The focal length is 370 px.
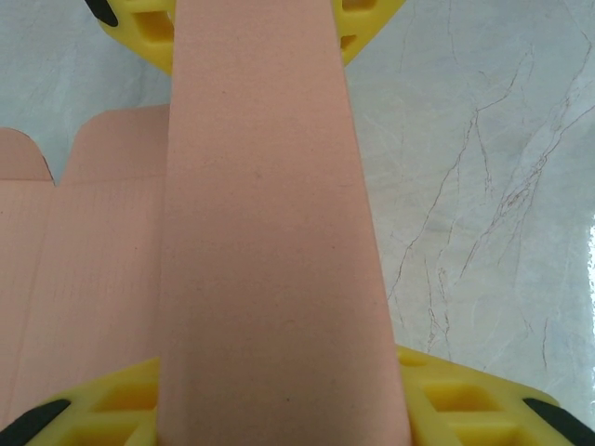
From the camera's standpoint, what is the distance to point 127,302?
17.3 cm

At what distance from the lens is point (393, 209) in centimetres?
17.1

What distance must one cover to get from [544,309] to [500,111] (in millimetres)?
95

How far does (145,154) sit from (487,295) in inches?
7.15

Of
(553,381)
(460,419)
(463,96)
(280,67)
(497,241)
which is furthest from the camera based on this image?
(463,96)

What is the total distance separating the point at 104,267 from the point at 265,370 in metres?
0.15

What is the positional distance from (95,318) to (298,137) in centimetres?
14.9

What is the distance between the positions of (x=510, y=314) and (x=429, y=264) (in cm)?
3.6

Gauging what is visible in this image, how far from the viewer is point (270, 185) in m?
0.07

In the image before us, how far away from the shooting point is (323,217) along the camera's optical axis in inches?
2.67

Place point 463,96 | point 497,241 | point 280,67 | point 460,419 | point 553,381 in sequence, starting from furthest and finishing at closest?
point 463,96
point 497,241
point 553,381
point 280,67
point 460,419

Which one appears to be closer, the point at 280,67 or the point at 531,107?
the point at 280,67

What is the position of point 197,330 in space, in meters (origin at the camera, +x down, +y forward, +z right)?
(0.018, 0.060, -0.016)

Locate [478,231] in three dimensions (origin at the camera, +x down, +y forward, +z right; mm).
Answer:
(3, 158, 81)

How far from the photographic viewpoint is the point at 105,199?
7.54 inches

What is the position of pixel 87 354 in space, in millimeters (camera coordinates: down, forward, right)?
(60, 166, -94)

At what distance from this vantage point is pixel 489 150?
17.0cm

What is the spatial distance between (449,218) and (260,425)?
0.14 metres

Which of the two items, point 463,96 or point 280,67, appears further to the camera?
point 463,96

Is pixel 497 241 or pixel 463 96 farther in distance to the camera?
pixel 463 96

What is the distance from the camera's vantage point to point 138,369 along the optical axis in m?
0.07

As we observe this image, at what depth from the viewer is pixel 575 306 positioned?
0.14 meters

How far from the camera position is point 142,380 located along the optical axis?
0.07 metres
